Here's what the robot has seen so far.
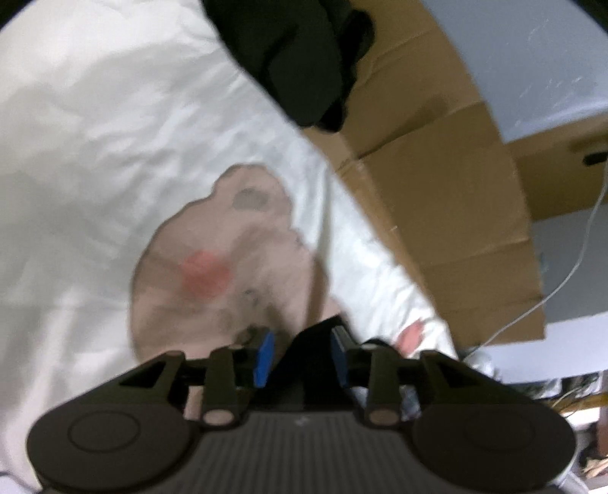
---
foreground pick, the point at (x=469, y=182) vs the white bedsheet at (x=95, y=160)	The white bedsheet at (x=95, y=160)
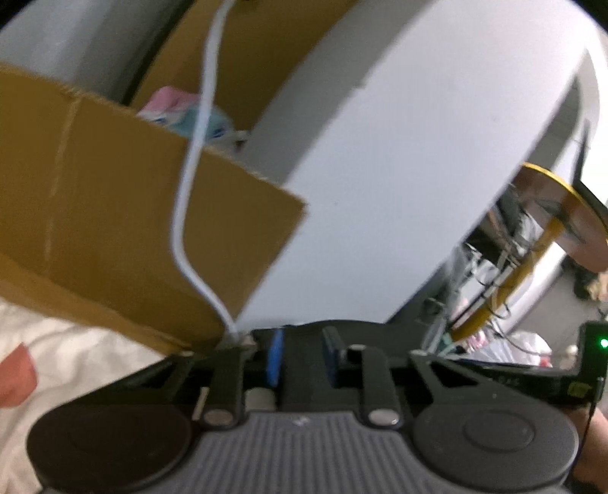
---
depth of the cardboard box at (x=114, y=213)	211 mm
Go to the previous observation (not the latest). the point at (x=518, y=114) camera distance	271 mm
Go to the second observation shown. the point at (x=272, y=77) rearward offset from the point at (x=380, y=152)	197 mm
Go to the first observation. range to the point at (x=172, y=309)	167 mm
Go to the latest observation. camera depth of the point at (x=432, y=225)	310 mm
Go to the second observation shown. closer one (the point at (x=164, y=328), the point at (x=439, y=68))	The point at (x=439, y=68)
